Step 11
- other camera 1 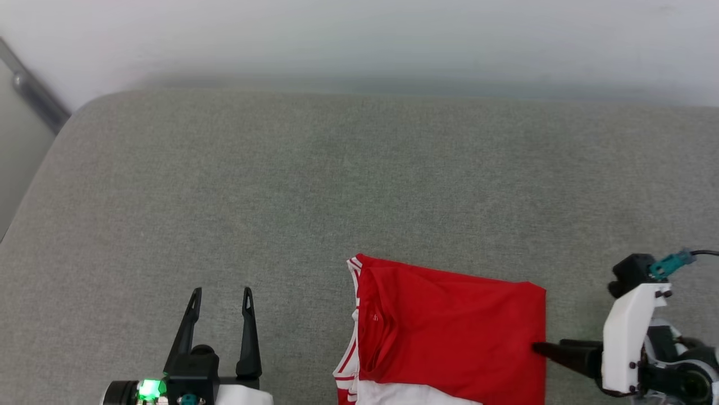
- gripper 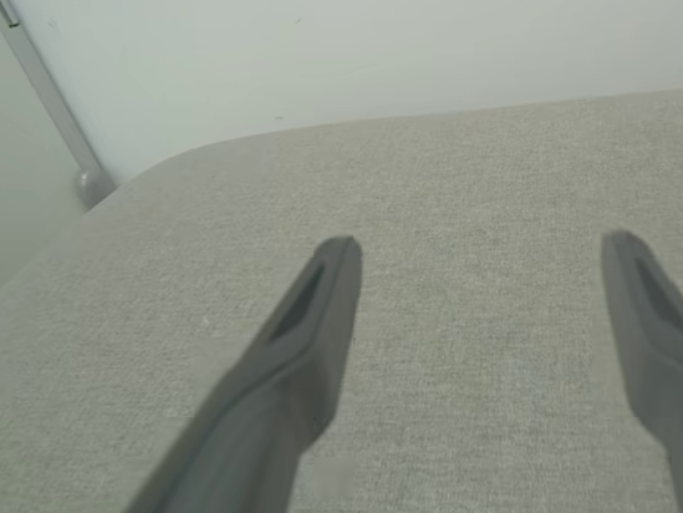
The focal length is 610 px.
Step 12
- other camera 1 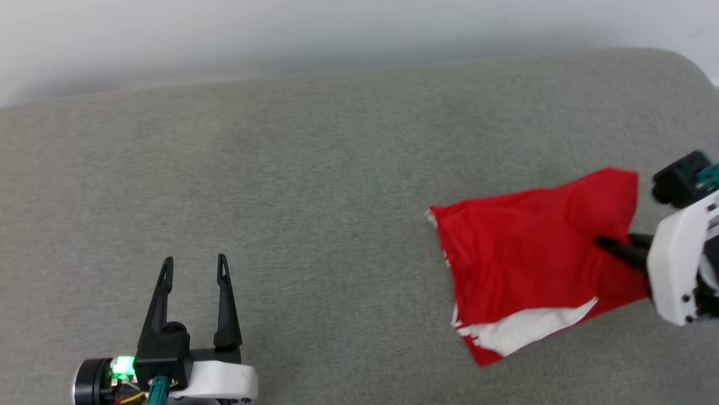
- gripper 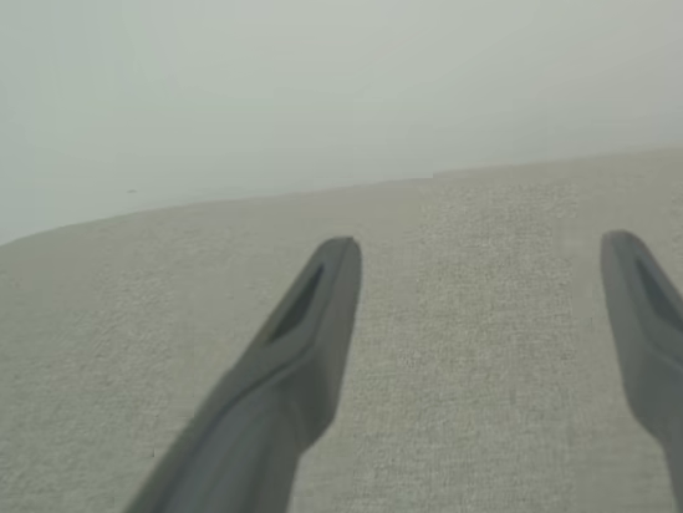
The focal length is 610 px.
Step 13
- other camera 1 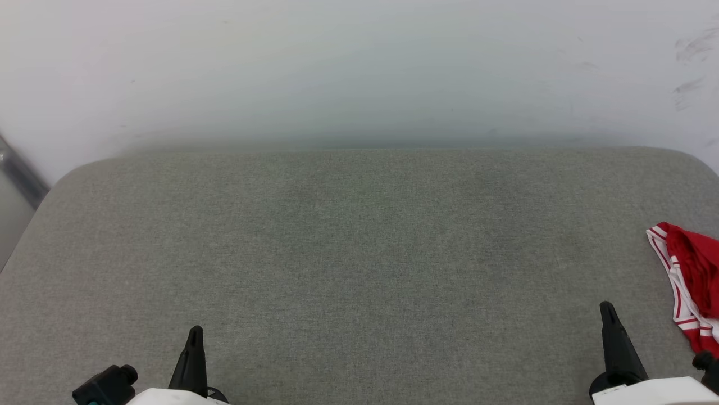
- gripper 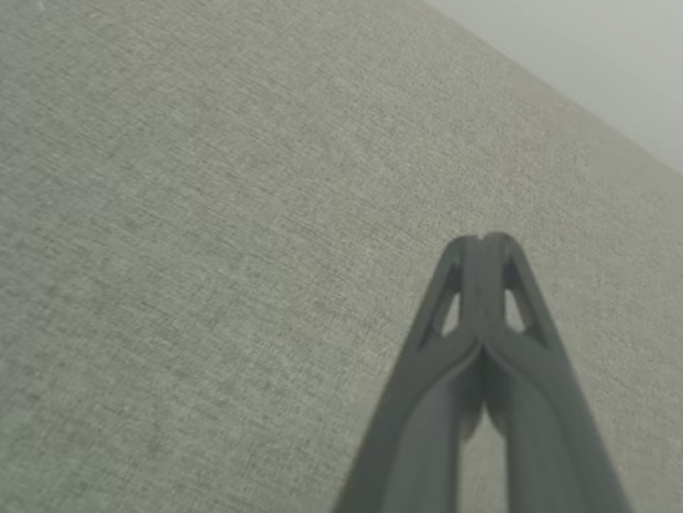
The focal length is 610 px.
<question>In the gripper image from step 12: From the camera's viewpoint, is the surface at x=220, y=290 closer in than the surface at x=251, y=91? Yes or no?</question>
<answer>Yes</answer>
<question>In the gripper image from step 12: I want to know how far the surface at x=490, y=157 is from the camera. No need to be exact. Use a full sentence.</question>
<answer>In camera coordinates, the surface at x=490, y=157 has a depth of 25 inches.</answer>
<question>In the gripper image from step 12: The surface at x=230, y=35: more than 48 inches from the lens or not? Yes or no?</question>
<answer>No</answer>
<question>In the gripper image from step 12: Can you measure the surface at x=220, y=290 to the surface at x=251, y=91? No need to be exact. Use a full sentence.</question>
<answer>The real-world distance between the surface at x=220, y=290 and the surface at x=251, y=91 is approximately 13 inches.</answer>
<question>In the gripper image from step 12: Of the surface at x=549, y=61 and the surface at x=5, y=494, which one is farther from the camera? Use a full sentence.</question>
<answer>Between the surface at x=5, y=494 and the surface at x=549, y=61, the object deeper in the scene is the surface at x=549, y=61.</answer>
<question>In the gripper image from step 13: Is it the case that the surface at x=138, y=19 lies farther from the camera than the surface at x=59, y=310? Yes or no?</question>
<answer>Yes</answer>
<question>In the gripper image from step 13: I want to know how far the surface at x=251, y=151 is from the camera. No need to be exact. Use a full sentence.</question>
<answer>Judging by eye, the surface at x=251, y=151 is 10 inches from the camera.</answer>
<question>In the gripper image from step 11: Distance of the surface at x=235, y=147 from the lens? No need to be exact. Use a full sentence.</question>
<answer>The estimated depth of the surface at x=235, y=147 from the camera is 22 inches.</answer>
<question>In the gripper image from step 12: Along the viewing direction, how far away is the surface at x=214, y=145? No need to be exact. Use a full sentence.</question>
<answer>The camera's distance to the surface at x=214, y=145 comes out to 27 inches.</answer>
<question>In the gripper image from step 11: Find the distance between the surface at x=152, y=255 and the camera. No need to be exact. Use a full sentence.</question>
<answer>Judging by eye, the surface at x=152, y=255 is 17 inches from the camera.</answer>
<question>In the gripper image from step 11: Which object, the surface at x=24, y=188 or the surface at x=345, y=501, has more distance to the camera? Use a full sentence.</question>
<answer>Of the surface at x=24, y=188 and the surface at x=345, y=501, the more remote from the camera is the surface at x=24, y=188.</answer>
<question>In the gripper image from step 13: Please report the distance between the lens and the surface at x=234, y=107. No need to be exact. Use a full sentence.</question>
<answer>The surface at x=234, y=107 appears at a camera distance of 11 inches.</answer>
